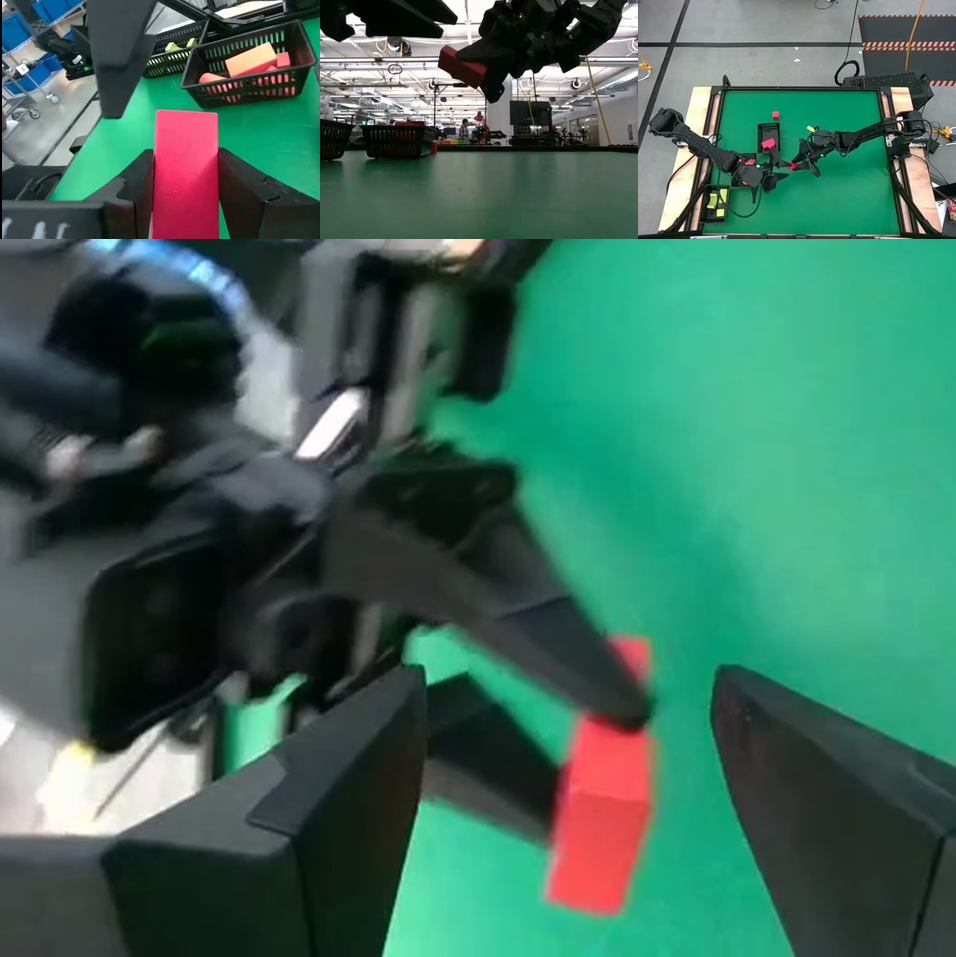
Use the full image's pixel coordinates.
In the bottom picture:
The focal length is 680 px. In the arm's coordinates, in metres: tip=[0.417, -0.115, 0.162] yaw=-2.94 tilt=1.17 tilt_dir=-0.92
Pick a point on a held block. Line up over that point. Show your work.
Held block: pixel (606, 811)
Going straight down, the gripper lands at: (946, 876)
Offset right in the image: about -0.019 m
Offset up in the image: about -0.005 m, after correcting for the viewing angle (in raw pixels, the point is above the landing spot)
Image right, in the arm's axes = (cos(yaw), sin(yaw)) = (cos(-2.94), sin(-2.94)) = (-0.980, -0.200)
Image up, in the arm's axes = (-sin(yaw), cos(yaw)) = (0.200, -0.980)
Move = offset right * image right + offset up * image up = -0.019 * (-0.980, -0.200) + (-0.005) * (0.200, -0.980) = (0.018, 0.009) m
Goal = tip + move = (0.417, -0.115) + (0.018, 0.009) = (0.435, -0.106) m
Distance to move = sqrt(0.018^2 + 0.009^2) = 0.02012 m
Lined up already (within 0.02 m)? 0.02012 >= 0.02, so no
